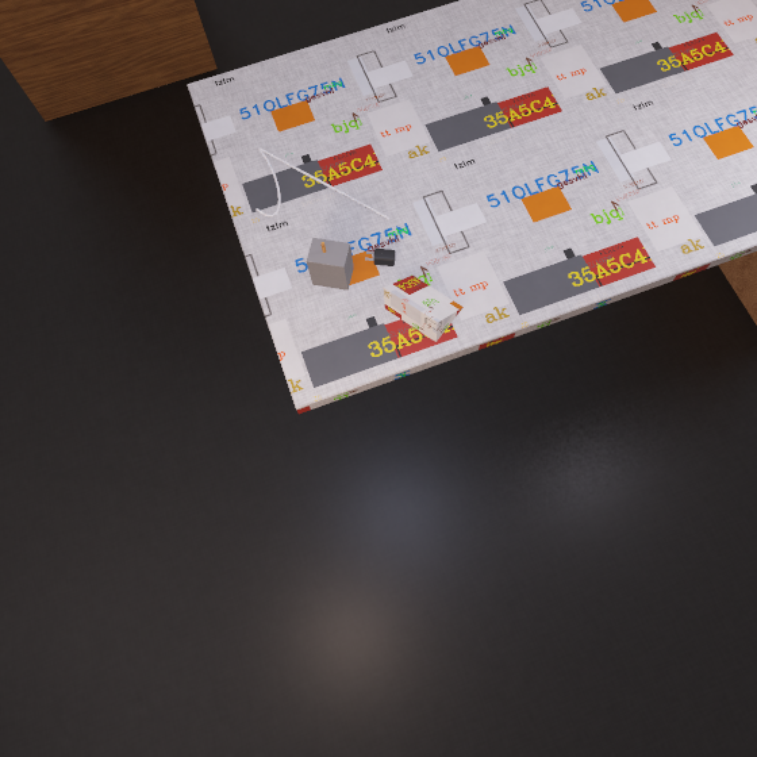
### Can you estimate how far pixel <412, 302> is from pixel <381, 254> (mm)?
131 mm

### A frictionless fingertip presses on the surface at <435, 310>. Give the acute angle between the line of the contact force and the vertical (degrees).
42°

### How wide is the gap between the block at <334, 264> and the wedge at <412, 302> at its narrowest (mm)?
73 mm

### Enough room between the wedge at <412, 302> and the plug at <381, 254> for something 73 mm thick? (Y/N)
N

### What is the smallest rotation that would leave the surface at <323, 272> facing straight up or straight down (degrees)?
90°

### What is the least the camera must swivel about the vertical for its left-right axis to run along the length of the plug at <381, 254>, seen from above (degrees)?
7°

